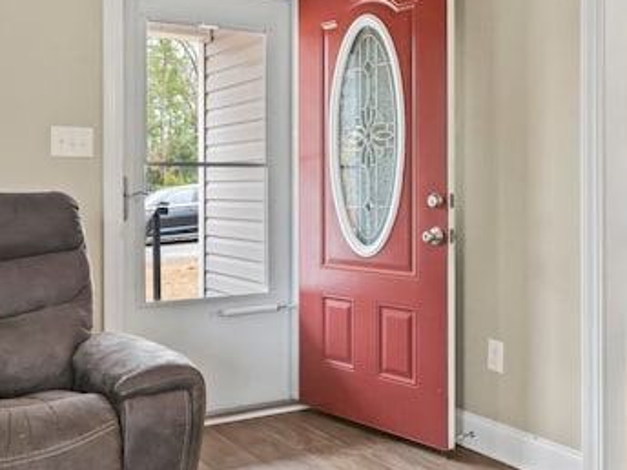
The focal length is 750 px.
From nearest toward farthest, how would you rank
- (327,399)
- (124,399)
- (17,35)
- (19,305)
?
(124,399), (19,305), (17,35), (327,399)

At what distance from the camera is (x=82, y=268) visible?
8.20 ft

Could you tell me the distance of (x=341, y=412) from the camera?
10.9ft

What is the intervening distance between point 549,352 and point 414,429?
0.63 m

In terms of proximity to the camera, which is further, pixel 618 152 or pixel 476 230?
pixel 476 230

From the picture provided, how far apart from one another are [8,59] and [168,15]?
0.73 metres

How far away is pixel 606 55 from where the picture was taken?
8.12ft

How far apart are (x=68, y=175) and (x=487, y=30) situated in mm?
1757

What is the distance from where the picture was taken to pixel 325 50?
3317mm

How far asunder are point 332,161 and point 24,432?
1864 mm

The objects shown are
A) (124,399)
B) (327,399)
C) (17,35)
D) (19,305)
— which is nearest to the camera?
(124,399)

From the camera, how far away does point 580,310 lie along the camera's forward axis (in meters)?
2.60

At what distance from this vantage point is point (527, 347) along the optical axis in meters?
2.82

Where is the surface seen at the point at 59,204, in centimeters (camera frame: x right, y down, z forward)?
(-87, -10, 253)

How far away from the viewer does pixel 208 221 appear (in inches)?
133

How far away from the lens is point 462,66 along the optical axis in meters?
3.04

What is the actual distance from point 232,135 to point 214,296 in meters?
0.74

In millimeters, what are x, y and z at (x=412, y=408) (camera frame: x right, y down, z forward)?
(393, 686, 3006)

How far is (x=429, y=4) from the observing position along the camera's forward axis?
113 inches

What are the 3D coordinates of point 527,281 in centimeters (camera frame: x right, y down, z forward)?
(80, 17, 281)

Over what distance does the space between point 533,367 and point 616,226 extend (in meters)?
0.62

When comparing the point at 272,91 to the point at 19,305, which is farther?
the point at 272,91

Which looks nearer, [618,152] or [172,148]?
[618,152]
